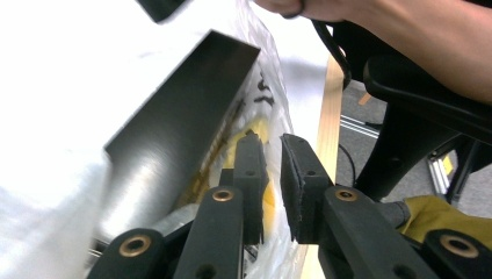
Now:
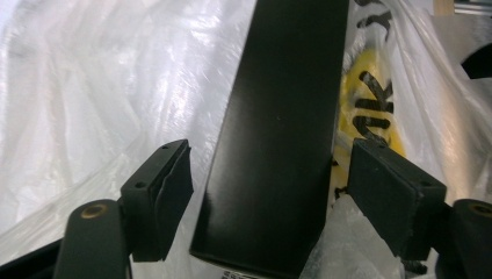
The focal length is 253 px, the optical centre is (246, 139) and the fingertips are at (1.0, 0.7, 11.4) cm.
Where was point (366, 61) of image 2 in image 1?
[255, 124]
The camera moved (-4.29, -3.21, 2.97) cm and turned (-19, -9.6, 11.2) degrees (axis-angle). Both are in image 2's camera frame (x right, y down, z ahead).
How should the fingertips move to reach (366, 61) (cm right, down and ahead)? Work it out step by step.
Match in image 1: (255, 124)
Lens distortion: small
With the camera's turn undone = (255, 124) rotated by (19, 9.6, -11.2) degrees = (288, 28)
Shift in x = 288 - 366 = -78 px
Pixels from centre = 288 - 246 = 42 px
Depth = (focal length × move right - pixels from centre × move ahead) / shift = (253 × (-4.29) - 42 × 2.97) / (-78) = (-1085.37 - 124.74) / (-78) = -1210.11 / (-78) = 15.5 cm
Right of the camera = (x - centre x) × depth / focal length = (366 - 246) × 15.5 / 253 = 7.4 cm
Down from the camera = (y - centre y) × depth / focal length = (61 - 139) × 15.5 / 253 = -4.8 cm
From the fingertips = (right, down, depth) - fingertips = (7.4, -4.8, 15.5) - (1.0, 0.7, 11.4) = (6.4, -5.5, 4.1) cm
Between the fingers? no
